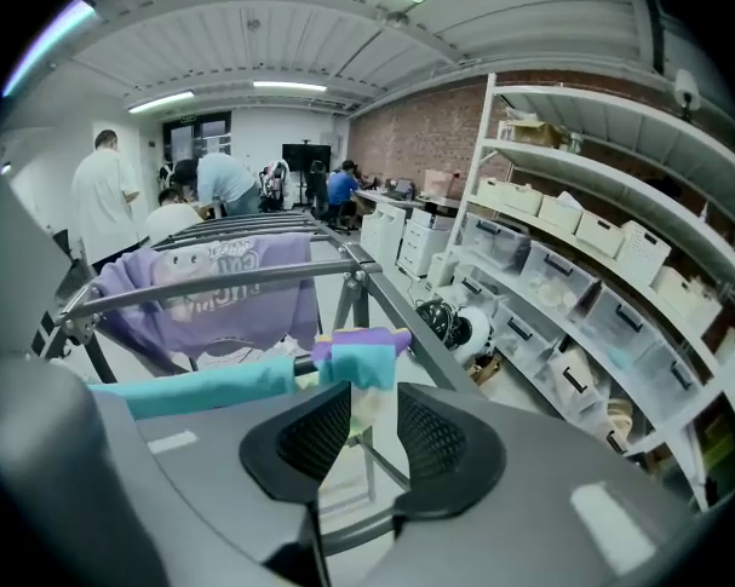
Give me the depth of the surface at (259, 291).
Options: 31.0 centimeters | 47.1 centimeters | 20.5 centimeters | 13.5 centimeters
31.0 centimeters
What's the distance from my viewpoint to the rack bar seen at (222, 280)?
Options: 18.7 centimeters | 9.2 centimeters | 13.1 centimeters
18.7 centimeters
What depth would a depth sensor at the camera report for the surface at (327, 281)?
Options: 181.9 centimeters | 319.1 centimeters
181.9 centimeters
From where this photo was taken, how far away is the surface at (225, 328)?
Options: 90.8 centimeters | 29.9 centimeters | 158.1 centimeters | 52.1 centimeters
29.9 centimeters
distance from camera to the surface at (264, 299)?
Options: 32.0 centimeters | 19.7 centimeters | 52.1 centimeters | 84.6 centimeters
32.0 centimeters
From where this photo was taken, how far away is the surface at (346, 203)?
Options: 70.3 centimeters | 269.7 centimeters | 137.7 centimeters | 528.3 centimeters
269.7 centimeters
